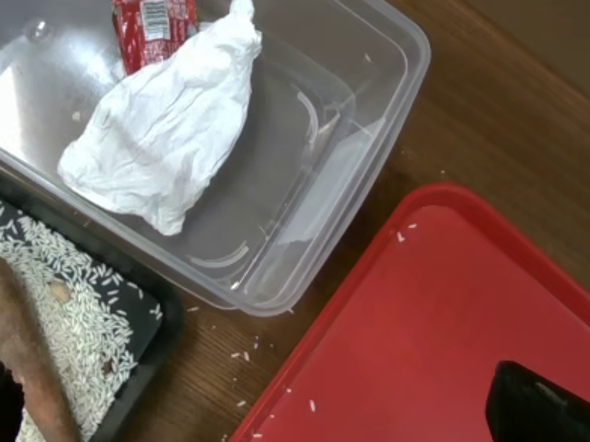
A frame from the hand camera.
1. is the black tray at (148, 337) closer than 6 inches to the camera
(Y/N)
N
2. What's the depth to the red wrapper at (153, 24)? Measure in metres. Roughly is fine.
~0.31 metres
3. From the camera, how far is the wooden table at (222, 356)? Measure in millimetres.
~315 millimetres
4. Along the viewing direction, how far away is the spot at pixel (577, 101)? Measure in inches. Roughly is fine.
~18 inches
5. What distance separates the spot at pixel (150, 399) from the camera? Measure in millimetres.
~297 millimetres
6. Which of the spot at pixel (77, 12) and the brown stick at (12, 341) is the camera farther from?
the spot at pixel (77, 12)
